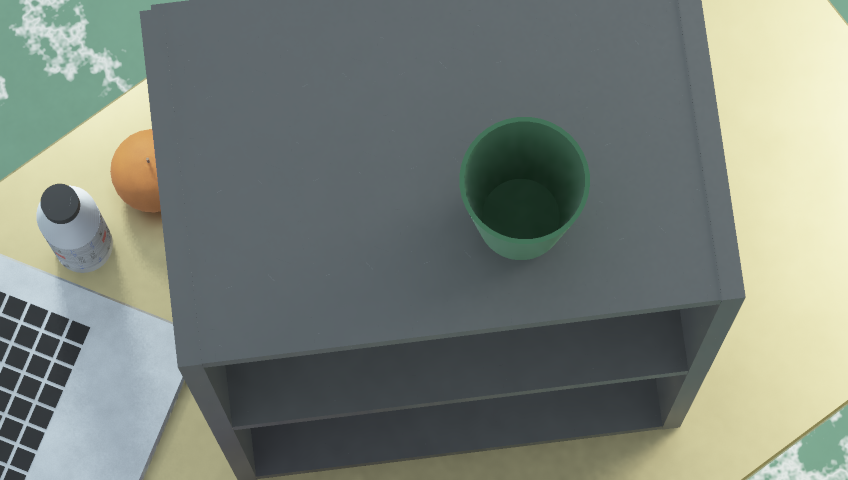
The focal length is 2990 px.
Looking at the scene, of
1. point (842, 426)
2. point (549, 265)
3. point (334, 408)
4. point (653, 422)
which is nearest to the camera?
point (549, 265)

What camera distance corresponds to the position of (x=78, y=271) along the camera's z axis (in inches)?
98.25

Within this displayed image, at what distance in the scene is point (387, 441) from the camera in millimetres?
2452

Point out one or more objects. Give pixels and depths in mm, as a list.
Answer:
- cup (524, 185): 1932 mm

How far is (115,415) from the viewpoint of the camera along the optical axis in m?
2.462

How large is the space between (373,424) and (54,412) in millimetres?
263

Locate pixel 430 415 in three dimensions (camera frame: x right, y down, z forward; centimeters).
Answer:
(0.5, 14.4, 245.7)

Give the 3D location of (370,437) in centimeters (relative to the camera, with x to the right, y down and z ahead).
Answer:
(-4.4, 16.2, 245.3)

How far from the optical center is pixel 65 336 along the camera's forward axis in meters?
2.477

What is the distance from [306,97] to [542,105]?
154 mm

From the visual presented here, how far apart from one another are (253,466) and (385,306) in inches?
21.14

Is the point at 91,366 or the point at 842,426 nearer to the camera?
the point at 91,366

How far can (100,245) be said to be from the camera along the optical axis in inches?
96.36

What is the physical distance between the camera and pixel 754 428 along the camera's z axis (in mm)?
2468

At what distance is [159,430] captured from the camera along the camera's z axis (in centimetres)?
245.9

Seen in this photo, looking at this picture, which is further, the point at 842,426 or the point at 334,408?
the point at 842,426

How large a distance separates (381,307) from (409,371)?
274 millimetres

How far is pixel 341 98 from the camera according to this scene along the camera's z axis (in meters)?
1.949
